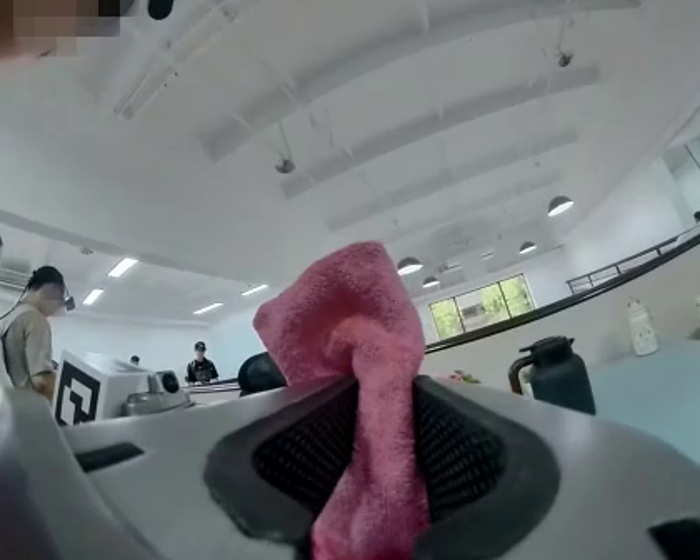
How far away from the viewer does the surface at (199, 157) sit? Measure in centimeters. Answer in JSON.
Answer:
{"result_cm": 264.7}
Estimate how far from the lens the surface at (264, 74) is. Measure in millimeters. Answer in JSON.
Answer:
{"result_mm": 1933}
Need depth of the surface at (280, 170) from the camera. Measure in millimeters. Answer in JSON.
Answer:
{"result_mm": 2299}
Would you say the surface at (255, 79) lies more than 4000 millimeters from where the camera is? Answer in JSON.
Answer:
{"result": false}
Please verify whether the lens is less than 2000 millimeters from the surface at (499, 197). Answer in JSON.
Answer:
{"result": false}
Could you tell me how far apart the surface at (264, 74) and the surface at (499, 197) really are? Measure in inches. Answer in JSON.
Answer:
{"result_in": 204.5}
